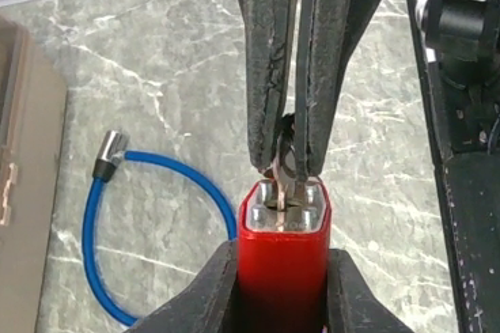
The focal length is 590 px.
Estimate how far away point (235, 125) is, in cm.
69.6
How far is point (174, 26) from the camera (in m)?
0.77
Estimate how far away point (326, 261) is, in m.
0.12
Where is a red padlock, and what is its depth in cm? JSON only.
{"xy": [283, 224], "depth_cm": 11.8}
